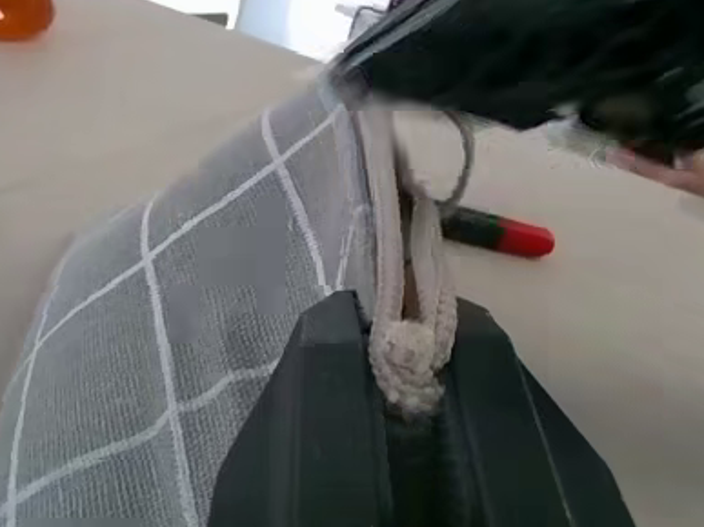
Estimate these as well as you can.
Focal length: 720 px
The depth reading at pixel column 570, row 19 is 13.4 centimetres.
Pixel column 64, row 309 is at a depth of 19.4 centimetres.
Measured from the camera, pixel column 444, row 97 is 13.8 centimetres away.
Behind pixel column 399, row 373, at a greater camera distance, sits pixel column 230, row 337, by 5.4 centimetres.
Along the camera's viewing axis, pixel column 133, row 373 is 13.9 centimetres out.
